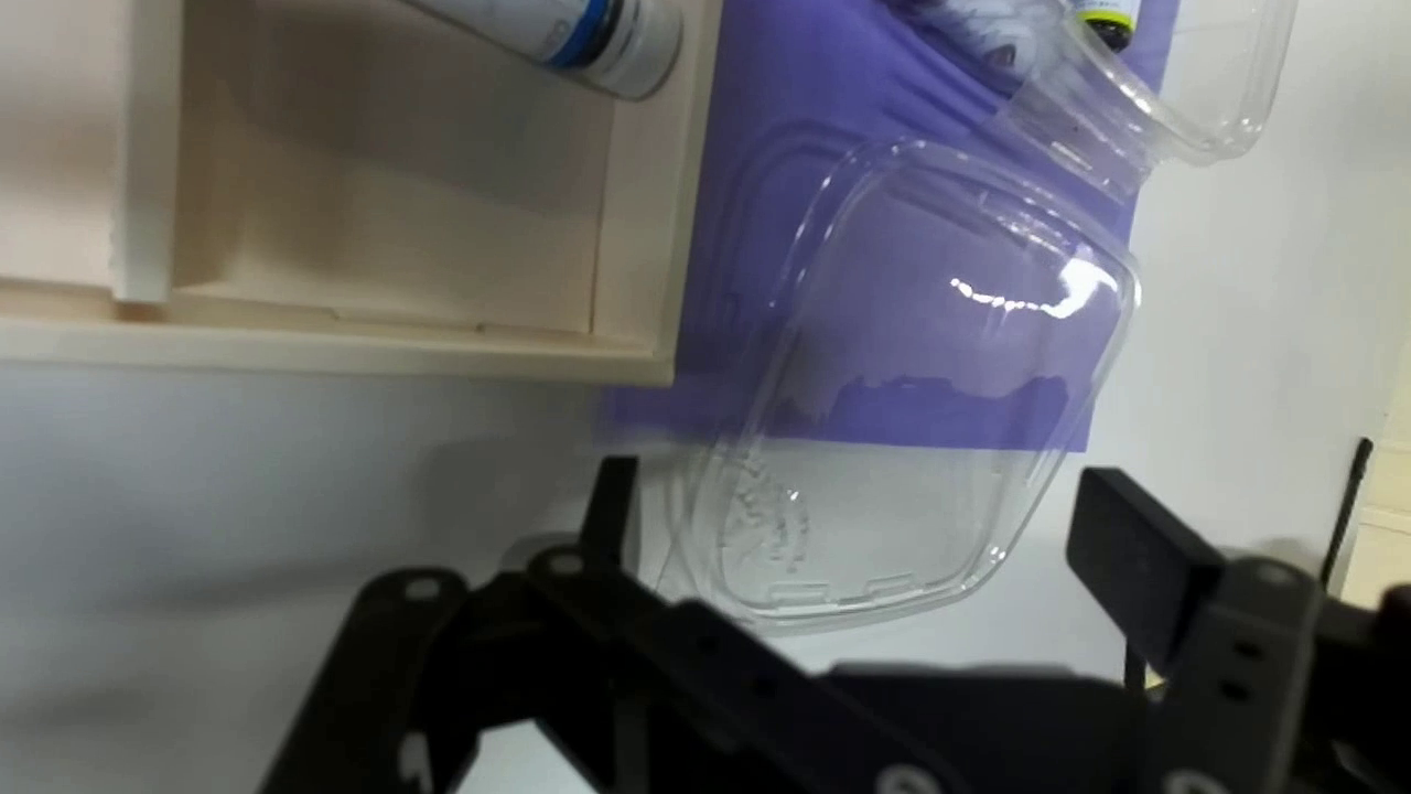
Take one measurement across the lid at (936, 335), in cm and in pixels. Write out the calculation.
Physical size ≈ 17.3 cm
Edge pixels: (795, 626), (1014, 175)
Apparent size = √((1014 - 795)² + (626 - 175)²) = 501 px
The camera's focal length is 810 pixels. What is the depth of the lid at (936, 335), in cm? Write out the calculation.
Depth = focal length × physical size / apparent size = 810 × 17.3 / 501 = 28.0 cm
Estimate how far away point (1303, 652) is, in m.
0.092
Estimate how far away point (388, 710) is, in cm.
8.6
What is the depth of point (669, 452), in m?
0.205
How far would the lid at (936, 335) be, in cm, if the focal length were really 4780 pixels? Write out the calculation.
Depth = focal length × physical size / apparent size = 4780 × 17.3 / 501 = 165.1 cm
